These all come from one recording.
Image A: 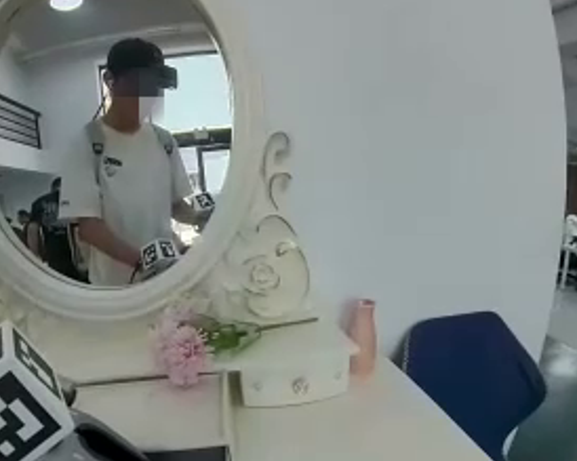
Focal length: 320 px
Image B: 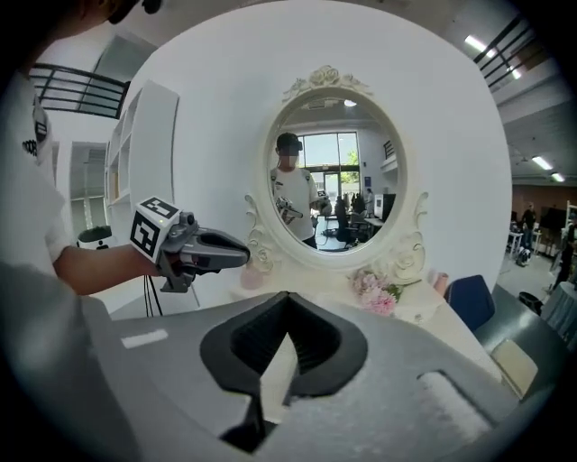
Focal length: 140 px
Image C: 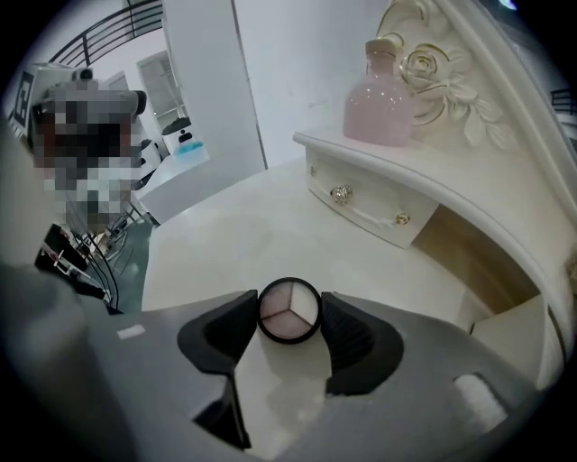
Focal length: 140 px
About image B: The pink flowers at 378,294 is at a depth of 11.0 inches.
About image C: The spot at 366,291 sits 4.1 inches from the camera.
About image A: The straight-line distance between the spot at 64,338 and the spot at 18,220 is 9.0 inches.
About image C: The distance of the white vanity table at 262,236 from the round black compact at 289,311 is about 3.7 inches.
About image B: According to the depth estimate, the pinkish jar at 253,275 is 17.3 inches from the camera.
